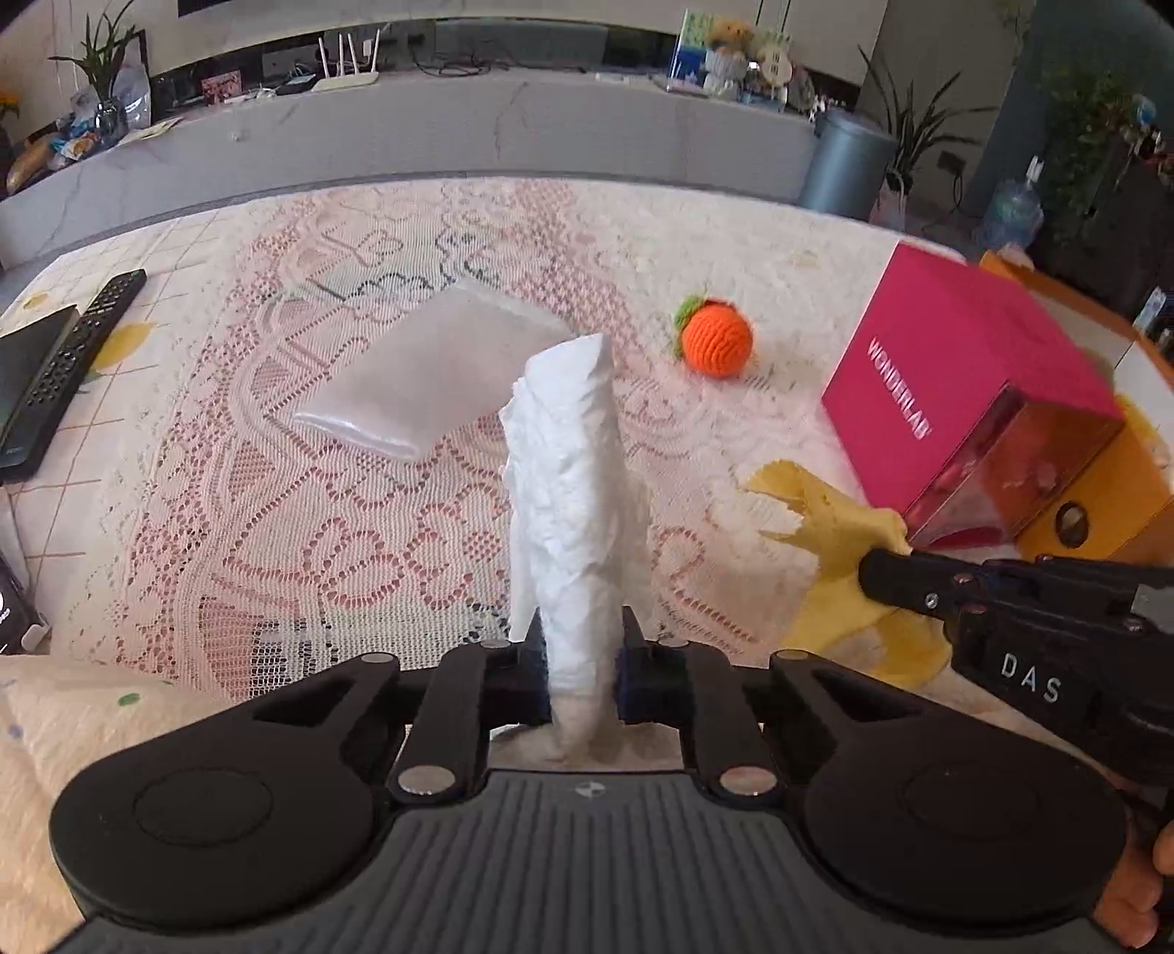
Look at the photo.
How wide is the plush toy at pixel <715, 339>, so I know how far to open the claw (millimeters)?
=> around 46 millimeters
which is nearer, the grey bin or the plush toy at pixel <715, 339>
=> the plush toy
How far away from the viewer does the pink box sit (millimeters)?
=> around 196 millimeters
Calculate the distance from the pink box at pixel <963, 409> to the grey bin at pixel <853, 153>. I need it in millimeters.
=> around 1616 millimeters
